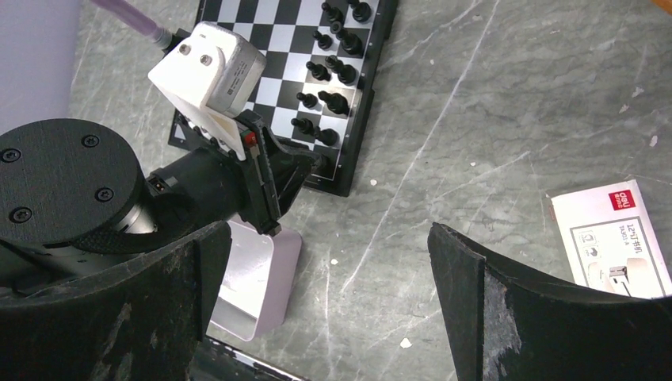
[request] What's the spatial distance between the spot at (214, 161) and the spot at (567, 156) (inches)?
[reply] They're about 10.9 inches apart.
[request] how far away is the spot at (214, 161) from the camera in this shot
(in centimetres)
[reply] It's 23.7 centimetres away.
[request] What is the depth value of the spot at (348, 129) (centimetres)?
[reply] Looks like 35.3 centimetres.
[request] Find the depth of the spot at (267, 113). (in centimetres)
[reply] The camera is 40.0 centimetres from the spot at (267, 113).
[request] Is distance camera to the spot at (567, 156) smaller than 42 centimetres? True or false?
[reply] true
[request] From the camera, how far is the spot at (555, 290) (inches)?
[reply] Around 2.8 inches.
